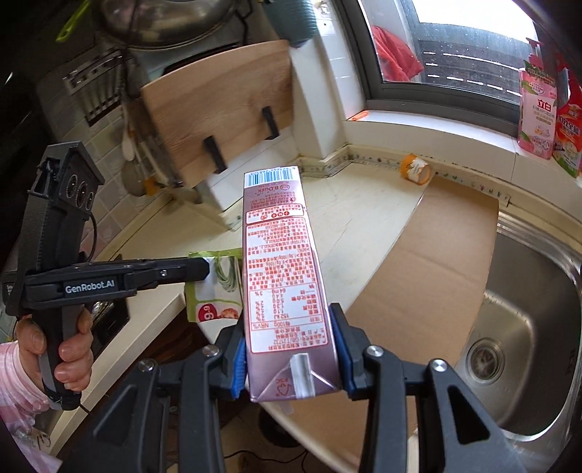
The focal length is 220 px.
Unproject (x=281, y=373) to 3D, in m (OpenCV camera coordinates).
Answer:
(-0.005, 0.052, 0.083)

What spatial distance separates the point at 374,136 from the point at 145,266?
55.1 cm

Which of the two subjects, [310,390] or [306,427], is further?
[306,427]

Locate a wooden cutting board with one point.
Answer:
(222, 120)

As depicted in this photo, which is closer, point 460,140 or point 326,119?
point 460,140

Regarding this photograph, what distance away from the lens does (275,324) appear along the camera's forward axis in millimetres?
95

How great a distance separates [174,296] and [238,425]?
2.719 feet

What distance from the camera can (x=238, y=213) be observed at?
1.659 ft

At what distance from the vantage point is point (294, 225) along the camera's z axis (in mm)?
122

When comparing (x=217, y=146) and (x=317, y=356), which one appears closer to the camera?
(x=317, y=356)

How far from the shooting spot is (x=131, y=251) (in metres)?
0.646

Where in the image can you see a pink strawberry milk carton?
(280, 262)

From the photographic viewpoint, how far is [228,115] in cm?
34.9

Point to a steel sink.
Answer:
(523, 328)

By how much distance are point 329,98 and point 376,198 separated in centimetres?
28.0

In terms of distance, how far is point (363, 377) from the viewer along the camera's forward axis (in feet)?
0.229

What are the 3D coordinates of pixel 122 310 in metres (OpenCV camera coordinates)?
(-0.441, 0.158, 0.437)

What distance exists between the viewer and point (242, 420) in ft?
2.643

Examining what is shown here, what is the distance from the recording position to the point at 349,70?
0.438 metres

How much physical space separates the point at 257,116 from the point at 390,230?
346 mm
